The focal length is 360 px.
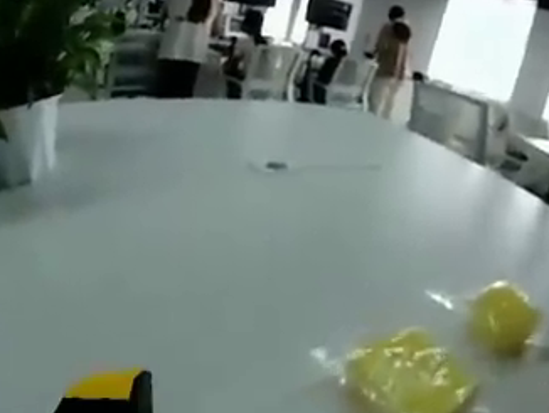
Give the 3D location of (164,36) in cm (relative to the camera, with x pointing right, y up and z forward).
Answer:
(-89.9, 126.6, 241.7)

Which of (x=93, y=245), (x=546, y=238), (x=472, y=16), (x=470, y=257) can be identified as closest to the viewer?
(x=93, y=245)

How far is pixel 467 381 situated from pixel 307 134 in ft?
2.499

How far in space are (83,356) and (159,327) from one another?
0.076 metres

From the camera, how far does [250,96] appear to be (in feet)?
9.092

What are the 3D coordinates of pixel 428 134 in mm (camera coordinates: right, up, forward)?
(695, 338, 1504)

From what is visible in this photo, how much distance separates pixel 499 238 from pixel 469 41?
5.566 metres

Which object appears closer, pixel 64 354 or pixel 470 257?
pixel 64 354

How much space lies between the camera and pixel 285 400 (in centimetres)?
24.4

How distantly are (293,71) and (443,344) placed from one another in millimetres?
2861

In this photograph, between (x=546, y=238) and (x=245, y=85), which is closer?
(x=546, y=238)

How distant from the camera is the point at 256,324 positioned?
0.315 meters

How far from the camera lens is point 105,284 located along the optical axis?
32.7 centimetres

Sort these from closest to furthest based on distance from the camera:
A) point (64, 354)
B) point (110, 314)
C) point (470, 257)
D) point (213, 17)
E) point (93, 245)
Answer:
point (64, 354) → point (110, 314) → point (93, 245) → point (470, 257) → point (213, 17)

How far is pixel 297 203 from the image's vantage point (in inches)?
21.38

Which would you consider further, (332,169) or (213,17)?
(213,17)

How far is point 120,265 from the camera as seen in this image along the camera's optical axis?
0.357 meters

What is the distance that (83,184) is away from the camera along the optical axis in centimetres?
49.7

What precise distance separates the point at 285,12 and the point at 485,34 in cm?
361.5

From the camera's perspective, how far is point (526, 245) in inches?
20.70

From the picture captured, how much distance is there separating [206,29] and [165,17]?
1.125ft

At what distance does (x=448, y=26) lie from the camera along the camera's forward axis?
4888mm

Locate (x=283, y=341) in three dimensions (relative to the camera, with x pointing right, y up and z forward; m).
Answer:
(0.005, -0.118, 0.299)
